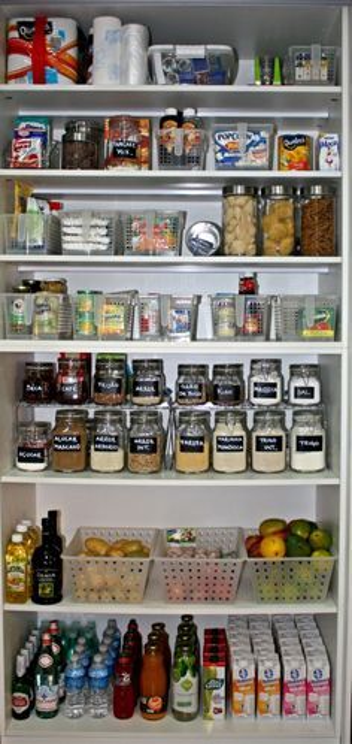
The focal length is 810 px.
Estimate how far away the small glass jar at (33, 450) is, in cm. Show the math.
Endpoints: (34, 421), (31, 472)
True size ≈ 16.1 cm
Size in the image = √((34 - 31)² + (472 - 421)²) = 51 px
Distance = focal length × true size / size in the image = 810 × 16.1 / 51 = 255.7 cm
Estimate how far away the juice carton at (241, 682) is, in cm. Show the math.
Endpoints: (243, 656), (242, 718)
True size ≈ 19.0 cm
Size in the image = √((243 - 242)² + (718 - 656)²) = 62 px
Distance = focal length × true size / size in the image = 810 × 19.0 / 62 = 248.2 cm
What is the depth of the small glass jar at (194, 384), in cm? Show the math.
Endpoints: (191, 363), (191, 405)
True size ≈ 13.2 cm
Size in the image = 405 - 363 = 42 px
Distance = focal length × true size / size in the image = 810 × 13.2 / 42 = 254.6 cm
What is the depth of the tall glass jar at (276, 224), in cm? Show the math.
Endpoints: (278, 184), (278, 256)
True size ≈ 22.3 cm
Size in the image = 256 - 184 = 72 px
Distance = focal length × true size / size in the image = 810 × 22.3 / 72 = 250.9 cm
